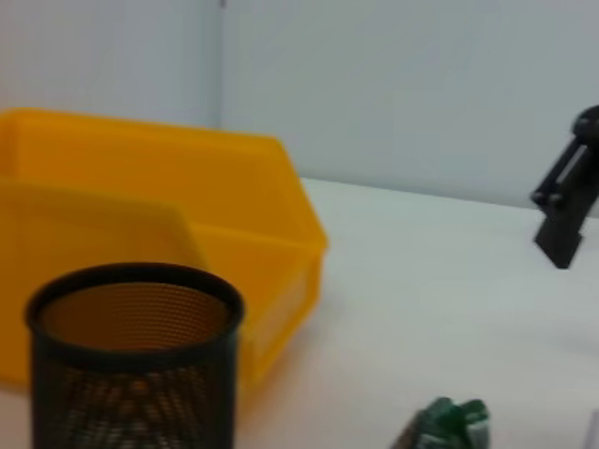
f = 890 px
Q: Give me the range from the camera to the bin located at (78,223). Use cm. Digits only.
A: 42.0
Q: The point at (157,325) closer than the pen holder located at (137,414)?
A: nope
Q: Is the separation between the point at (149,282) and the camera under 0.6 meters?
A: yep
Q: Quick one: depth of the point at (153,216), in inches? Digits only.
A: 15.9
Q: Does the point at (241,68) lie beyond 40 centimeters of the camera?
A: yep
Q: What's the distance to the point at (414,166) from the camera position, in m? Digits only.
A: 0.849
